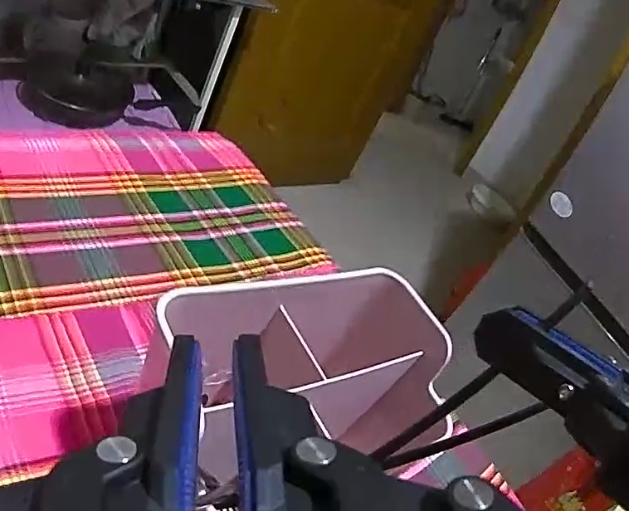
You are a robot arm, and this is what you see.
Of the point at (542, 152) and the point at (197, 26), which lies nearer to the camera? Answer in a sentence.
The point at (197, 26) is closer to the camera.
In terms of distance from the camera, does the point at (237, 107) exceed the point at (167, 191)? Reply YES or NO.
YES
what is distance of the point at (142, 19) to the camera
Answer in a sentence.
It's roughly 1.32 m from the lens.
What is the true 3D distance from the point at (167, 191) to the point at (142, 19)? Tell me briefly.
1.10 m
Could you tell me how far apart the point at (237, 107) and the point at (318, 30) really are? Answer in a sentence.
My estimate is 0.37 m.
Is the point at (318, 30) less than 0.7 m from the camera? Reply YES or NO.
NO
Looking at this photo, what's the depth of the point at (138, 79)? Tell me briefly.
Somewhere near 1.41 m.
